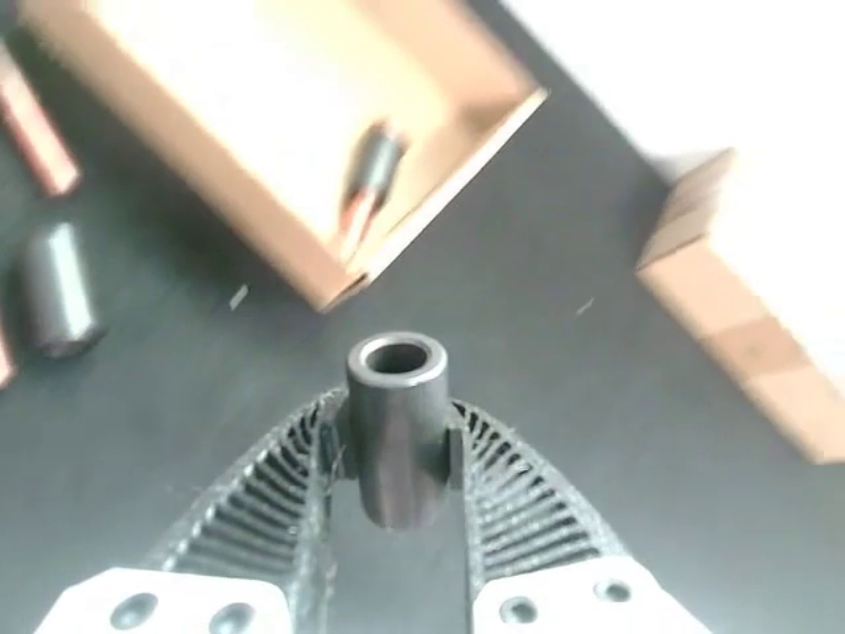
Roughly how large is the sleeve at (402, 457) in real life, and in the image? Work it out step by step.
Actual size: about 4.1 cm
Edge pixels: (388, 332), (411, 527)
Apparent size = sqrt((411 - 388)^2 + (527 - 332)^2) = 196 px
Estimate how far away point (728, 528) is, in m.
0.34
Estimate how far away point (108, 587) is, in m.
0.07
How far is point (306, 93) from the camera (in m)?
0.27
